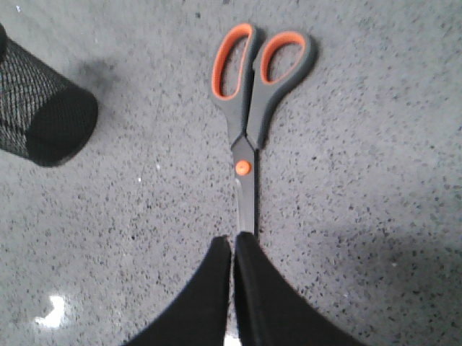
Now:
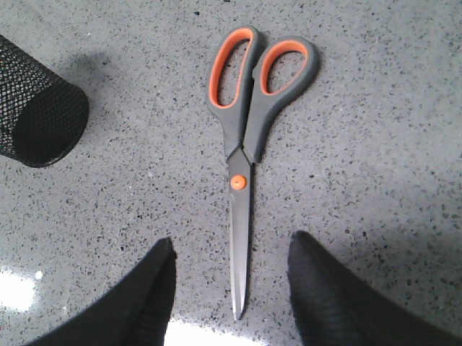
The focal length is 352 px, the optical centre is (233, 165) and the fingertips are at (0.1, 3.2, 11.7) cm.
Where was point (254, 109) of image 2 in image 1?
[255, 99]
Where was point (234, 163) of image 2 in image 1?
[239, 150]
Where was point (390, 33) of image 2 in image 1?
[383, 20]
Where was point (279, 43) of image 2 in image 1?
[276, 36]
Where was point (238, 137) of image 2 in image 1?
[241, 125]
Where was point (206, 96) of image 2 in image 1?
[209, 89]
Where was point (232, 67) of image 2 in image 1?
[234, 61]
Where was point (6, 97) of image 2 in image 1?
[19, 97]
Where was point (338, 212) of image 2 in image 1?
[341, 190]
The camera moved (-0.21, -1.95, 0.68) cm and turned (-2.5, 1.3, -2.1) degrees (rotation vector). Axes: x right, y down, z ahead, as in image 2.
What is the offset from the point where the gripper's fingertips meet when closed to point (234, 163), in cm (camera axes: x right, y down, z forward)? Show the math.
Match in image 1: (239, 150)
Lens distortion: small
With the camera's turn undone = (239, 150) rotated by (2.5, -1.3, 2.1) degrees = (232, 135)
Parallax in y = 135 - 163 = -28 px
Pixels from centre = 135 - 165 = -30 px
Depth = (focal length * move down - pixels from centre * move ahead) / parallax = (352 * (-1.95) - (-30) * 0.68) / (-28) = (-686.4 - (-20.4)) / (-28) = -666 / (-28) = 23.8 cm
Right of the camera = (x - centre x) * depth / focal length = (234 - 233) * 23.8 / 352 = 0.1 cm
Down from the camera = (y - centre y) * depth / focal length = (163 - 165) * 23.8 / 352 = -0.1 cm
Offset = (right, down, depth) - fingertips = (0.1, -0.1, 23.8) - (0.1, 3.2, 11.7) = (0.0, -3.3, 12.1) cm
Would the fingertips close on that exact spot? no
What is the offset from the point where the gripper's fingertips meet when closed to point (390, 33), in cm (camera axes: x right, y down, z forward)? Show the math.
Match in image 1: (383, 20)
Lens distortion: small
With the camera's turn undone = (383, 20) rotated by (2.5, -1.3, 2.1) degrees = (382, 9)
Parallax in y = 9 - 33 = -24 px
Pixels from centre = 9 - 165 = -156 px
Depth = (focal length * move down - pixels from centre * move ahead) / parallax = (352 * (-1.95) - (-156) * 0.68) / (-24) = (-686.4 - (-106.08)) / (-24) = -580.32 / (-24) = 24.2 cm
Right of the camera ≈ 10.6 cm
Down from the camera ≈ -9.0 cm
Offset = (right, down, depth) - fingertips = (10.6, -9.0, 24.2) - (0.1, 3.2, 11.7) = (10.5, -12.2, 12.5) cm
Would the fingertips close on that exact spot? no
